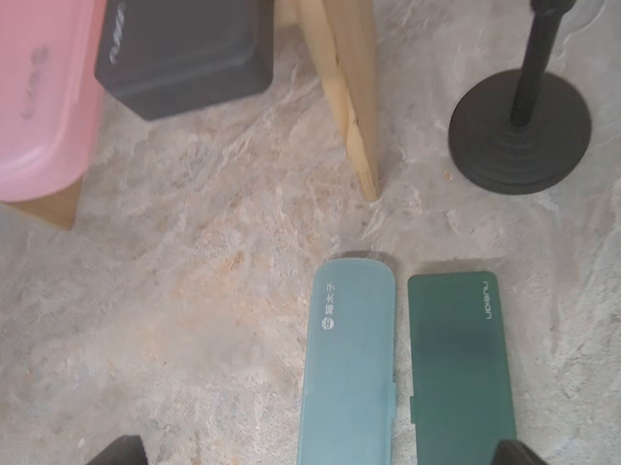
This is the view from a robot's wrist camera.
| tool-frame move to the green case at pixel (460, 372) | Right: 108 millimetres; down: 118 millimetres; forward: 148 millimetres |
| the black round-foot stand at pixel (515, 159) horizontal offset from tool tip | Right: 168 millimetres |
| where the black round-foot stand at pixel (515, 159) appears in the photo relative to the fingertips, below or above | Above |
